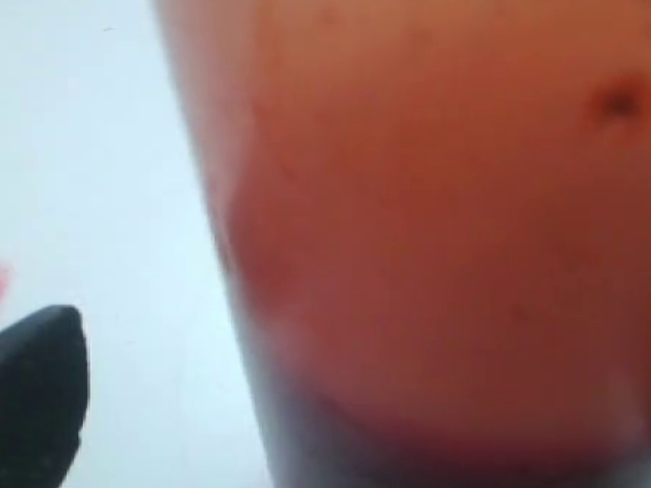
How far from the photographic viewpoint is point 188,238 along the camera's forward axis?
0.638 feet

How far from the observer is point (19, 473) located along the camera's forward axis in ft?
0.306

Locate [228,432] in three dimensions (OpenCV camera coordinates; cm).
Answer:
(-2.0, 3.9, 15.8)

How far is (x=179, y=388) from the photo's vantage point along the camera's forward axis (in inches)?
6.51

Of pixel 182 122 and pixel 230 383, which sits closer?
pixel 230 383

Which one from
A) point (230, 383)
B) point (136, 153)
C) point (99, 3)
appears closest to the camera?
point (230, 383)

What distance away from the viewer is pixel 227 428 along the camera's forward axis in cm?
15.8

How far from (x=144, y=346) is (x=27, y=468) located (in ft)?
0.259

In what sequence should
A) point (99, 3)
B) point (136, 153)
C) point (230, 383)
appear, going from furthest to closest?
point (99, 3) > point (136, 153) > point (230, 383)

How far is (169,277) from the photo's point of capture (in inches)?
7.33

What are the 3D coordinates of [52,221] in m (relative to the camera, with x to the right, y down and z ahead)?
(-0.073, -0.007, 0.202)

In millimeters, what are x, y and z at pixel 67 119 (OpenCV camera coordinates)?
(-80, -39, 232)

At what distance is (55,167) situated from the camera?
217 mm

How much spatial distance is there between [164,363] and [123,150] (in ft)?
0.256

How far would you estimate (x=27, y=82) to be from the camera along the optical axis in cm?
24.6

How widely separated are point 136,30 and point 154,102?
4.6 cm

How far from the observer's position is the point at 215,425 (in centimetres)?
15.9

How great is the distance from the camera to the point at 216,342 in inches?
6.79

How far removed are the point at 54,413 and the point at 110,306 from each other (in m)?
0.083

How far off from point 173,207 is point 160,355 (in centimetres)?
4.7

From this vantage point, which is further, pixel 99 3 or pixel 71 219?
pixel 99 3

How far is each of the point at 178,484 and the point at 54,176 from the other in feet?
0.340

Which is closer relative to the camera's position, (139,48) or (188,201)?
(188,201)
